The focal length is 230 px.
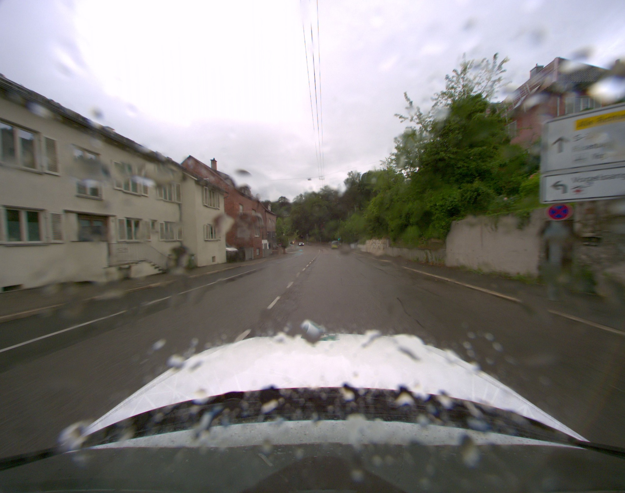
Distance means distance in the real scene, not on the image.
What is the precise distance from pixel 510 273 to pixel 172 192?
64.4 feet

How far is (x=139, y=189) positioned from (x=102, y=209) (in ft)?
8.81

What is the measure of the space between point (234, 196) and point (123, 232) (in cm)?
1642

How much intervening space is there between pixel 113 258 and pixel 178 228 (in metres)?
5.46

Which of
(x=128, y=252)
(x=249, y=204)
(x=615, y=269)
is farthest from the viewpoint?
(x=249, y=204)

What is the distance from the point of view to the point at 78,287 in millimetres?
8602

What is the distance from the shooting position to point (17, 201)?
8028 mm

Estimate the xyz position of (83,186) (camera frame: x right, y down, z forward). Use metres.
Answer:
(-10.28, -2.56, 10.32)

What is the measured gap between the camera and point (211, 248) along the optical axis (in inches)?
750

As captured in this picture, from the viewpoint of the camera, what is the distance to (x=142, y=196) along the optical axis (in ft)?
44.6

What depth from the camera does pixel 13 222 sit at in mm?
7930

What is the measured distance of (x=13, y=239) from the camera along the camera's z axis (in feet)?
26.4

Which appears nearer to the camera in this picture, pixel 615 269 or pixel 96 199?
pixel 615 269

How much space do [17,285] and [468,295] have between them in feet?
49.5

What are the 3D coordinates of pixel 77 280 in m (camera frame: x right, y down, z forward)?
(-9.91, 1.45, 9.66)

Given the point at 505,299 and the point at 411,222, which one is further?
the point at 411,222

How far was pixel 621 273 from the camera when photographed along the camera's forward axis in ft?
18.6

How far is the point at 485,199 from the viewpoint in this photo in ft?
36.2

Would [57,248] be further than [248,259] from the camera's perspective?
No

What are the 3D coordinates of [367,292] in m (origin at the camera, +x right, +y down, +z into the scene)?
(1.65, 1.50, 7.58)

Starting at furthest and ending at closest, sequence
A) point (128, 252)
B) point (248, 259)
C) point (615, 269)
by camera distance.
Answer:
point (248, 259)
point (128, 252)
point (615, 269)

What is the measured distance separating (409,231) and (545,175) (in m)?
15.5

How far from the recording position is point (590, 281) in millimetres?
6392
